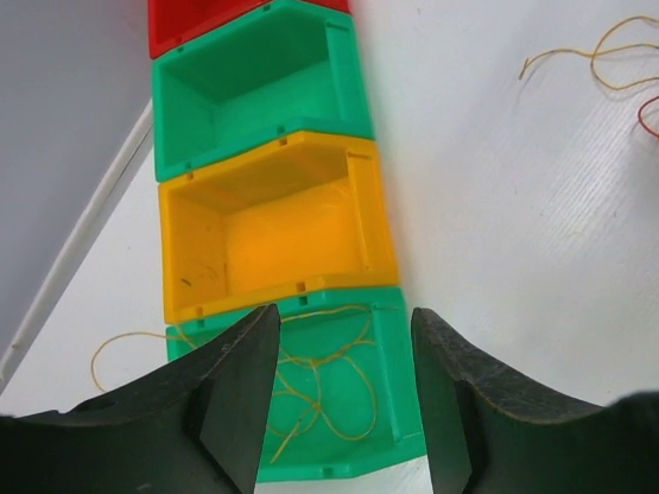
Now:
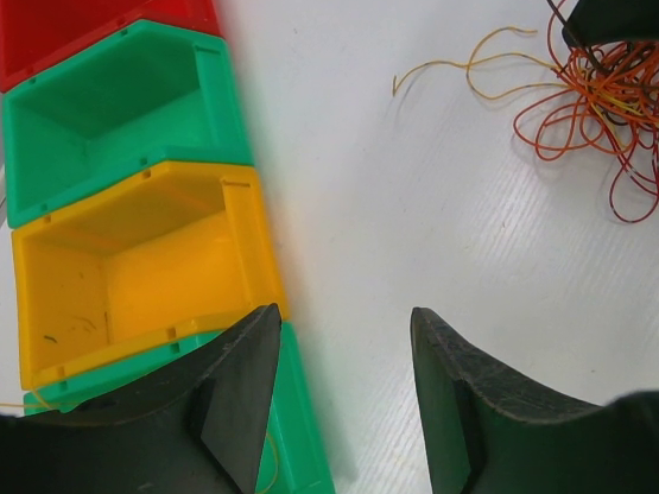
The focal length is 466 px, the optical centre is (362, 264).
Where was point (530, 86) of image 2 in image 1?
[658, 78]
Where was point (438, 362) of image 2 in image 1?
on the gripper
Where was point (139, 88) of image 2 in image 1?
[269, 59]
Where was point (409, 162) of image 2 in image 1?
[524, 146]
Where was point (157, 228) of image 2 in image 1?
[277, 191]
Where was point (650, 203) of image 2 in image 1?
out of view
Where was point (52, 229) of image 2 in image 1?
[193, 186]
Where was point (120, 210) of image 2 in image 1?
[253, 173]
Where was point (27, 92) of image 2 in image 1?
[175, 59]
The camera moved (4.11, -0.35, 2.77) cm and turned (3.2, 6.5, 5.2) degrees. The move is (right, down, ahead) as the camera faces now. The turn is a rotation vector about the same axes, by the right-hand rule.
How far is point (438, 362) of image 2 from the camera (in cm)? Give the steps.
In image 1: it moves with the camera, so can't triangulate
Depth ≈ 9.6 cm
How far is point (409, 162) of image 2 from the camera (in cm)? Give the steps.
In image 1: (524, 146)
Lens distortion: small
Corrected for the turn = (524, 146) rotated by (-3.2, -6.5, -5.2) degrees = (456, 165)
Disparity in x = 456 − 409 = 47 px
Pixels from centre = 456 − 362 = 94 px
Depth = (focal length × move right − pixels from centre × move ahead) ÷ disparity = (466 × 4.11 − 94 × 2.77) ÷ 47 = (1915.26 − 260.38) ÷ 47 = 1654.88 ÷ 47 = 35.2 cm
